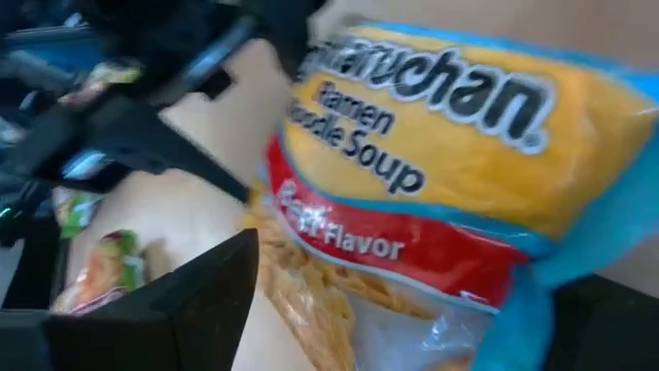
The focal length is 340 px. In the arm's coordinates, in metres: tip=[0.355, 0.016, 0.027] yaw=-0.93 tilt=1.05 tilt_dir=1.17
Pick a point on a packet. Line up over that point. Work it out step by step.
Packet: at (456, 137)
Going straight down, the gripper lands at: (362, 242)
Gap right in the image ≈ 0.036 m
Gap up in the image ≈ 0.024 m
Image right, in the arm's axes = (cos(yaw), sin(yaw)) = (cos(-0.93), sin(-0.93)) = (0.598, -0.802)
Image up, in the arm's axes = (-sin(yaw), cos(yaw)) = (0.802, 0.598)
Move = gap right × image right + gap up × image up = 0.036 × (0.598, -0.802) + 0.024 × (0.802, 0.598) = (0.041, -0.015) m
Goal = tip + move = (0.355, 0.016) + (0.041, -0.015) = (0.396, 0.001) m
Length of the move = √(0.041² + (-0.015)²) = 0.044 m
Lined up already (within 0.02 m)? 0.044 ≥ 0.02, so no
